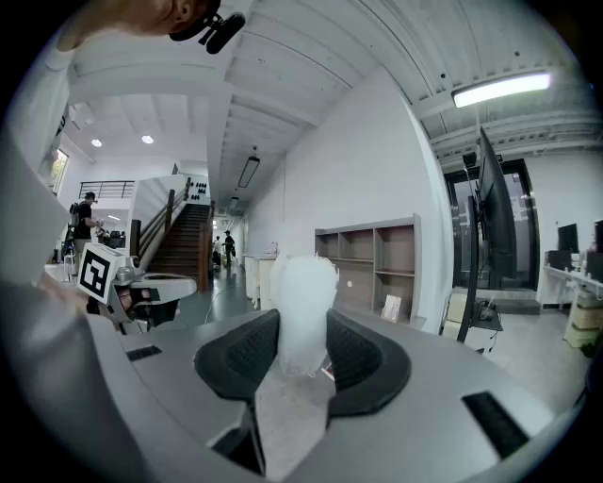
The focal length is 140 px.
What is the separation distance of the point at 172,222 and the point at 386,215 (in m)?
5.610

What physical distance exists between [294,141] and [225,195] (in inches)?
124.61

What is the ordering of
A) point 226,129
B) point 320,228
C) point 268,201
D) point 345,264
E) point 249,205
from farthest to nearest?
point 249,205, point 268,201, point 226,129, point 320,228, point 345,264

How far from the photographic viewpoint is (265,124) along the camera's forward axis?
1.710 metres

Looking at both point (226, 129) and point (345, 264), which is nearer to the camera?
point (345, 264)

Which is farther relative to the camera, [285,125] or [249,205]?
[249,205]

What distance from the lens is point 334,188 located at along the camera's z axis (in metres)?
1.342

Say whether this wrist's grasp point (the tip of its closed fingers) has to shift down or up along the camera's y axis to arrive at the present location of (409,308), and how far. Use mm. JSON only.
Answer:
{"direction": "down", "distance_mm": 373}

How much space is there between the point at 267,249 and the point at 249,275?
0.813m

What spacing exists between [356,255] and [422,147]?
3.025ft

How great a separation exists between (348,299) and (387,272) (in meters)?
0.445

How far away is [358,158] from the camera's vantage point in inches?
43.22

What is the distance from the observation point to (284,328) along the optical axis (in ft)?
0.322

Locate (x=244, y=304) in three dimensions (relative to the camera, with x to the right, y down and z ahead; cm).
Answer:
(-89.5, 96.2, 195.2)

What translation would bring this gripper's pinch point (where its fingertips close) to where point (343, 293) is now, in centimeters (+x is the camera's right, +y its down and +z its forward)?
(36.1, 42.3, 109.4)

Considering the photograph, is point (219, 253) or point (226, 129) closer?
point (226, 129)

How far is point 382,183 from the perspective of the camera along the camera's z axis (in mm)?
931

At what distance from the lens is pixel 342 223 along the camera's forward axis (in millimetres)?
1260

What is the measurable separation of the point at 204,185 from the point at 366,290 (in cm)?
839.9

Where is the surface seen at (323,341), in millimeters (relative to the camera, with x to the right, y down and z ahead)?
(16, 82, 101)

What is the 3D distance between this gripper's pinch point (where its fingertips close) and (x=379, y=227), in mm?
876

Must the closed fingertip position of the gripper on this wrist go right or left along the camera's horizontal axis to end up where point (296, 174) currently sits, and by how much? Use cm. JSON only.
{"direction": "left", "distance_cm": 10.5}

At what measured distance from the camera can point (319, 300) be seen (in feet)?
0.327

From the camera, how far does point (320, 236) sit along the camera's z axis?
139.6 cm

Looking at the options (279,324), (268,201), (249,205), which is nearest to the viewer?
(279,324)

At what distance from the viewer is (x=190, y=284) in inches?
7.13

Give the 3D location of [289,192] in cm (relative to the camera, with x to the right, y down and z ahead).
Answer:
(-22.1, -74.9, 216.3)
